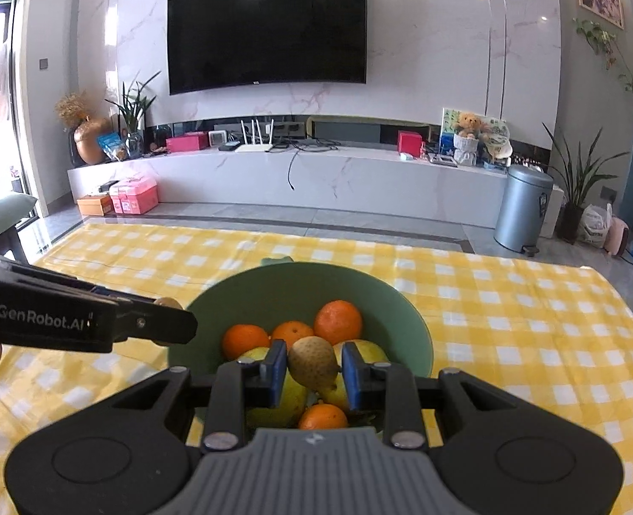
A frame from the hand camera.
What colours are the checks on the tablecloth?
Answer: Yellow and white
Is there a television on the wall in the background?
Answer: Yes, there is
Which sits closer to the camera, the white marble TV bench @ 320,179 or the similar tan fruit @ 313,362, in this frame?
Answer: similar tan fruit
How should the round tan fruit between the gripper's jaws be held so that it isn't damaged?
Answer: Grip it gently around its middle, with just enough force to stop it slipping.
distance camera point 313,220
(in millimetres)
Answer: 1600
